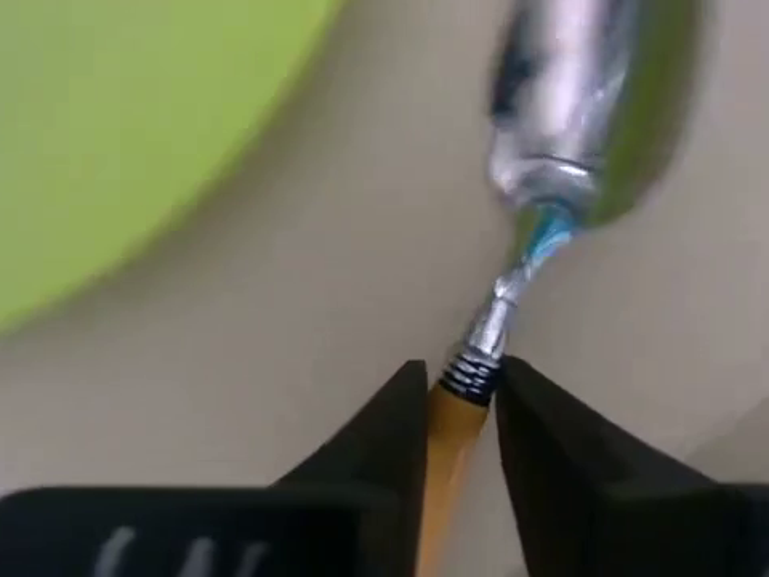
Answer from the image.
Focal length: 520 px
From fingertips to the orange handle, what's the distance? Tell me briefly.
=> It's 0.014 metres.
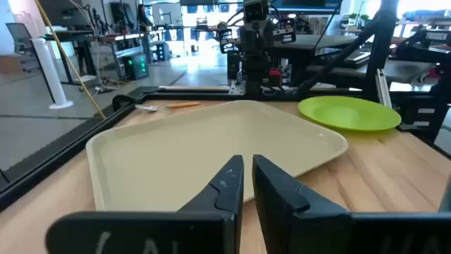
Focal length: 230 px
From fingertips to the tray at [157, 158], what's the distance? Tell me briefly.
=> It's 0.366 metres.
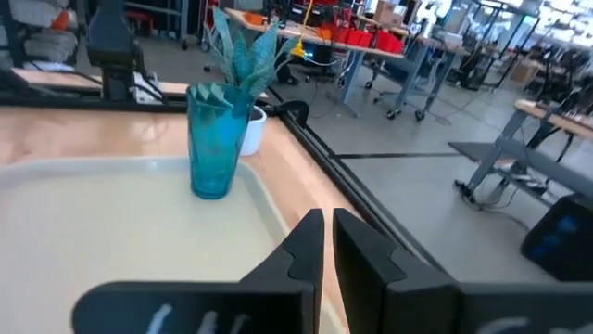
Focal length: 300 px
From fingertips to the beige tray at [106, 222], what's the distance? Tell me briefly.
=> It's 0.357 metres.
